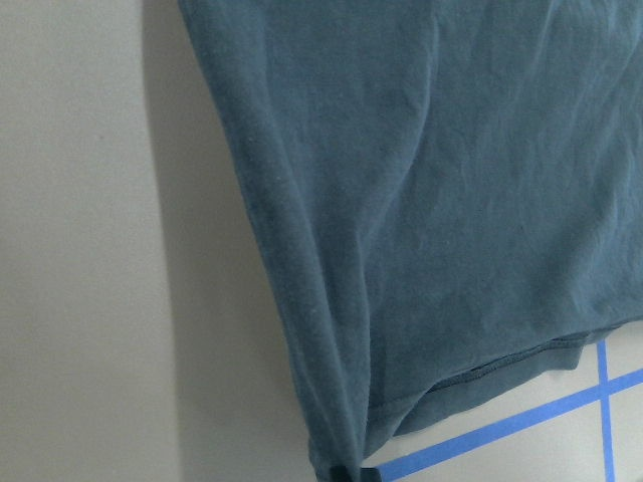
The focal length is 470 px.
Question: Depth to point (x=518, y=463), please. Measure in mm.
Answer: 275 millimetres

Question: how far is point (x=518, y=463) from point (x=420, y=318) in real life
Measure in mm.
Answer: 119 millimetres

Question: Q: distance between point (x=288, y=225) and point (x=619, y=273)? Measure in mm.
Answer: 258 millimetres

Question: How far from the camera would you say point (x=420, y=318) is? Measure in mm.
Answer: 238 millimetres

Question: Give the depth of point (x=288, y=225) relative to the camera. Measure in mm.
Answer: 172 millimetres

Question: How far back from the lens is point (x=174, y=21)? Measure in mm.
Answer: 186 millimetres

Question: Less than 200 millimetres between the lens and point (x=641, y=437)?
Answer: no

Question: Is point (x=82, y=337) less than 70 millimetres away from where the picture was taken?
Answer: no

